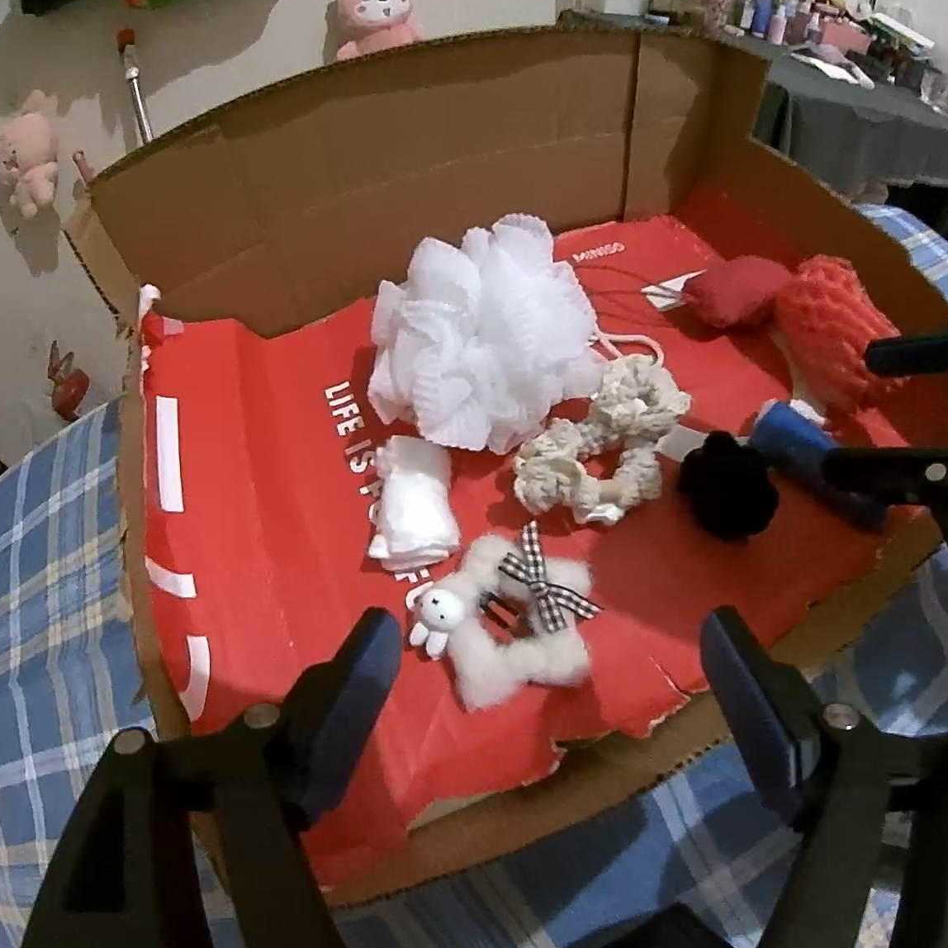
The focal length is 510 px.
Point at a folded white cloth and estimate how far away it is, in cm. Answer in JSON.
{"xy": [417, 514], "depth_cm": 17.9}
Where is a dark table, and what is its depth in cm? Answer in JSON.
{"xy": [879, 134], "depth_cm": 60.2}
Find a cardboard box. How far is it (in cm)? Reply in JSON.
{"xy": [384, 183], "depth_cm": 20.9}
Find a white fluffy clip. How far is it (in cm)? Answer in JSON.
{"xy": [516, 654], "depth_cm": 16.2}
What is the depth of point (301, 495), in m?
0.198
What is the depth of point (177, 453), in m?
0.167
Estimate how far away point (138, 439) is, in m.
0.142
